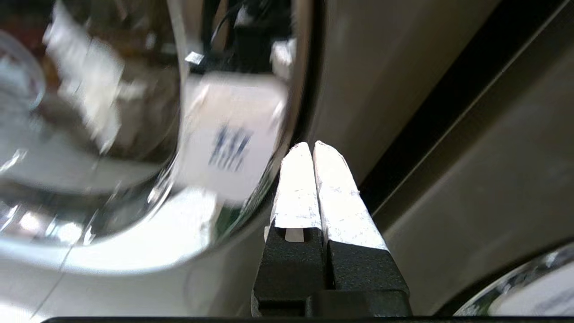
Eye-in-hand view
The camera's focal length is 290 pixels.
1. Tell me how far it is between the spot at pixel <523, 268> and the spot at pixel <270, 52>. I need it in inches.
around 7.9 inches
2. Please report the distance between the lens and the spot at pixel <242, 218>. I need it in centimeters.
around 23.7 centimeters
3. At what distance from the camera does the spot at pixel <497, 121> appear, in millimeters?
around 151 millimeters
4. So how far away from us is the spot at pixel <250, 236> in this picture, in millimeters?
around 252 millimeters
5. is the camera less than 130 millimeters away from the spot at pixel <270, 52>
no
